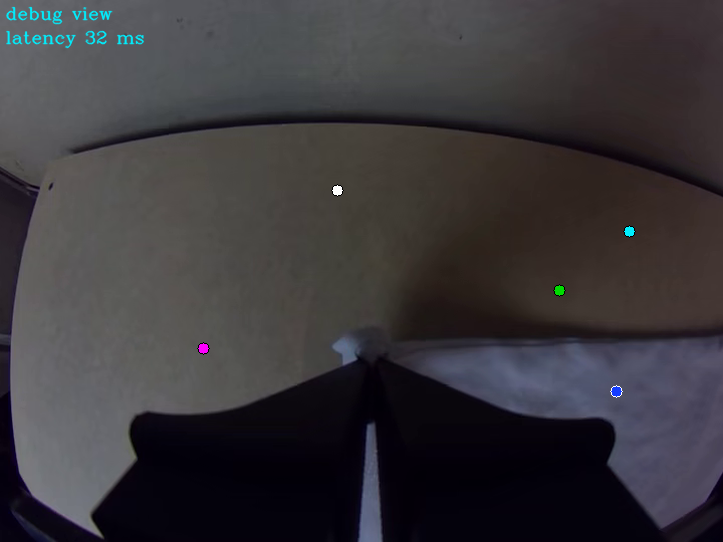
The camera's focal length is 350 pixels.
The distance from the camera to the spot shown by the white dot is 17.3 cm.
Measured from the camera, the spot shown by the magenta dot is 16.0 cm away.
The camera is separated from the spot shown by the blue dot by 13.8 cm.
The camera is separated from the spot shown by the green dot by 15.8 cm.
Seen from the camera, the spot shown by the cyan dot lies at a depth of 16.2 cm.
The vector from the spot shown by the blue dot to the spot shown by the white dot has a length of 18.3 cm.
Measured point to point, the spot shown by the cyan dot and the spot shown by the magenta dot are 24.8 cm apart.
